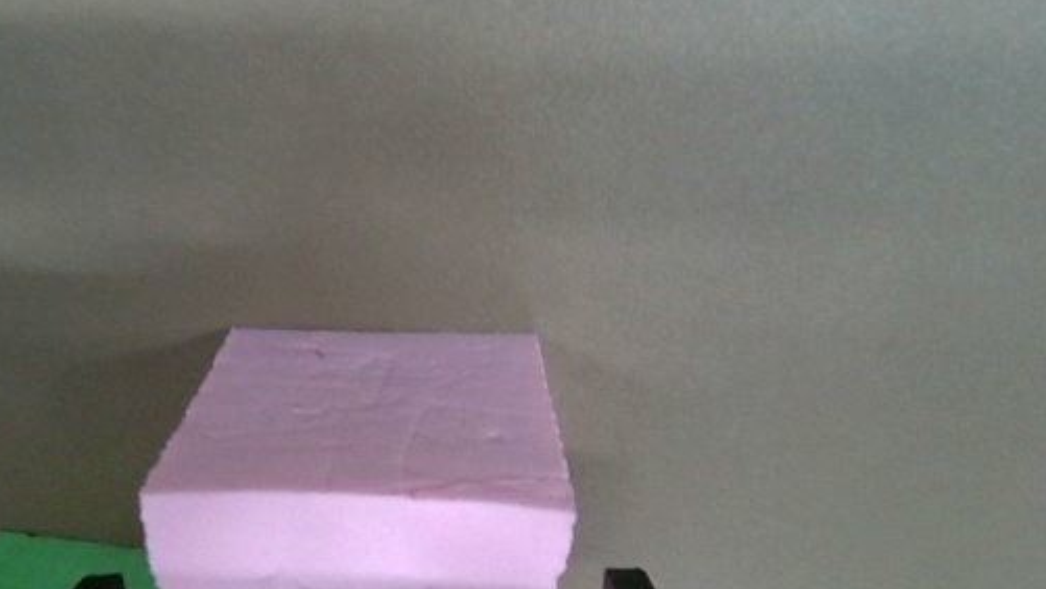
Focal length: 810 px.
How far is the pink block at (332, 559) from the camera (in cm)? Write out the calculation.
Actual size: about 5.9 cm
Opposite edges: (151, 559), (564, 559)
Size in pixels = 564 - 151 = 413 px
Distance from the camera = focal length * actual size / size in pixels = 810 * 5.9 / 413 = 11.6 cm
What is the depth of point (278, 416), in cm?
13.2
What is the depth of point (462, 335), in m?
0.166
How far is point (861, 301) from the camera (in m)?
0.163
